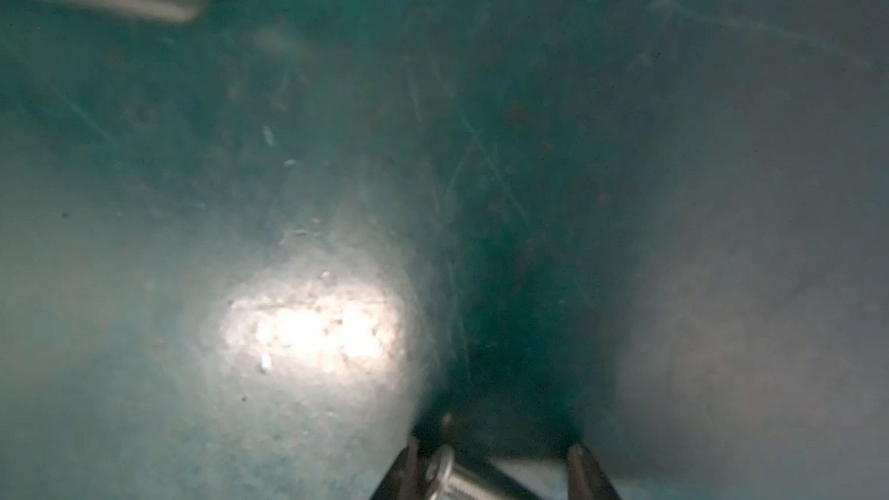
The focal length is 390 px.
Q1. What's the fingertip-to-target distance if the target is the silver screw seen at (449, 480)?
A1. 0.4 inches

